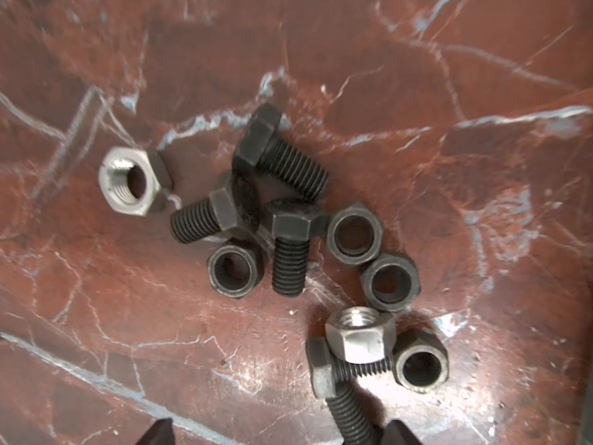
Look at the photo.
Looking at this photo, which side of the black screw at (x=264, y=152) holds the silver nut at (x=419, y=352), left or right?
Right
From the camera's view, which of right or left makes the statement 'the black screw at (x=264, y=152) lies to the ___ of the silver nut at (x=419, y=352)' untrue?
Right
